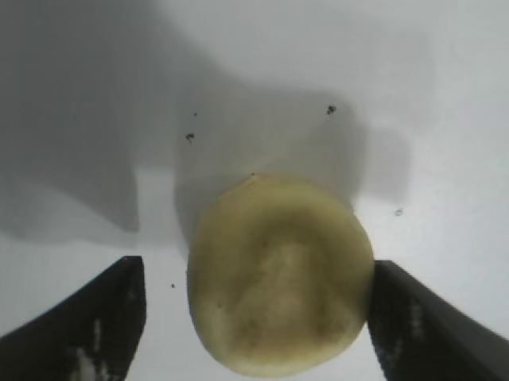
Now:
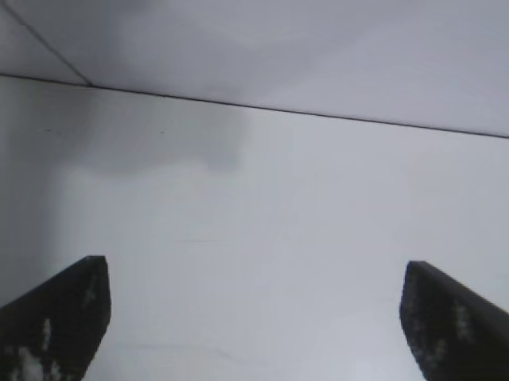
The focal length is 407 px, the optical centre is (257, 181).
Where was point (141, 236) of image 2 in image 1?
out of view
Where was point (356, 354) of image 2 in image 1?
out of view
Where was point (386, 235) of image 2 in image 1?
out of view
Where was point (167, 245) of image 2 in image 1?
out of view
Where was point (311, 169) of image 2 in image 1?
out of view
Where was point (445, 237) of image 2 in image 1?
out of view
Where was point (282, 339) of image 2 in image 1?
out of view
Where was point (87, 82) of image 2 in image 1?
out of view
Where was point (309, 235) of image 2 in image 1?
out of view
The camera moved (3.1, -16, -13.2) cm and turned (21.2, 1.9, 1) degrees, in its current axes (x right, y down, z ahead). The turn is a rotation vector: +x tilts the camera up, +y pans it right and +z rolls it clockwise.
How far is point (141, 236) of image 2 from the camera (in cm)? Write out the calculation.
Match in image 1: out of view, so can't triangulate
Depth: about 29.4 cm
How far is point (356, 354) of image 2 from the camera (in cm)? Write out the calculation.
Match in image 1: out of view, so can't triangulate
Depth: about 29.2 cm
